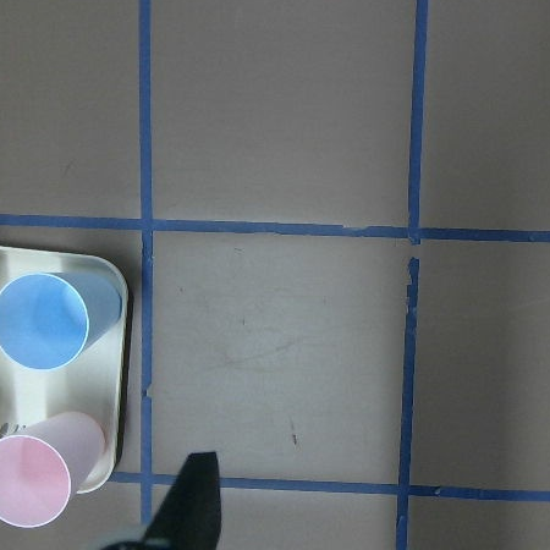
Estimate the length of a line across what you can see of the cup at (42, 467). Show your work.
True size: about 7.3 cm
Edge pixels: (25, 428), (62, 510)
Size in the image = sqrt((62 - 25)^2 + (510 - 428)^2) = 90 px
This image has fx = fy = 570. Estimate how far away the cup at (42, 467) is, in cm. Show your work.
Depth = focal length * true size / size in the image = 570 * 7.3 / 90 = 46.2 cm
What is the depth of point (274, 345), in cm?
51.8
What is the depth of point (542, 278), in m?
0.51
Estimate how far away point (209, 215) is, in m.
0.51
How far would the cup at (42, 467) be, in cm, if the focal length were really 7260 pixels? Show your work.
Depth = focal length * true size / size in the image = 7260 * 7.3 / 90 = 588.9 cm
